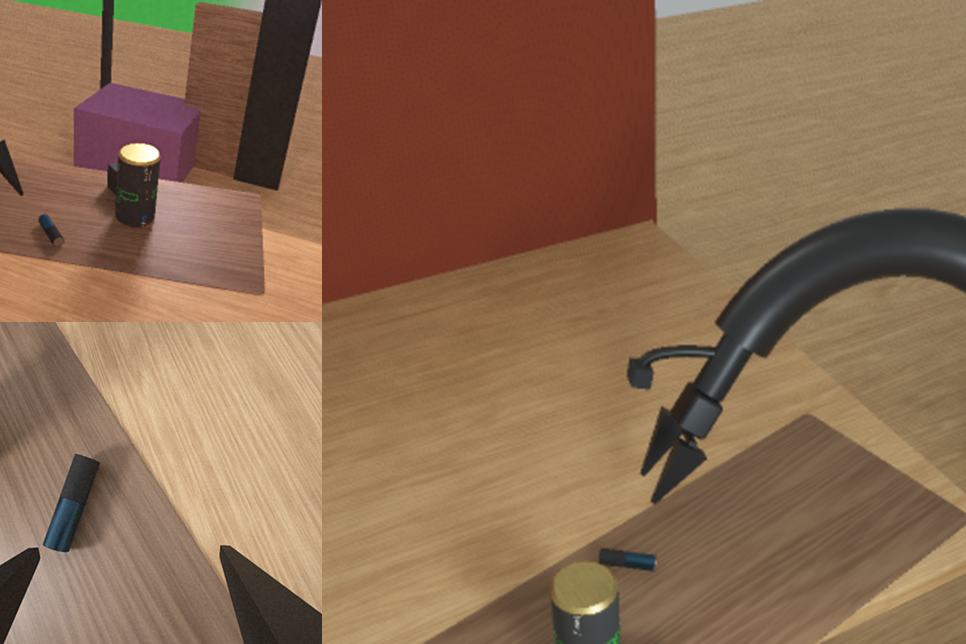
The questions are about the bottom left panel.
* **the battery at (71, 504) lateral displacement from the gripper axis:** Left 4 centimetres.
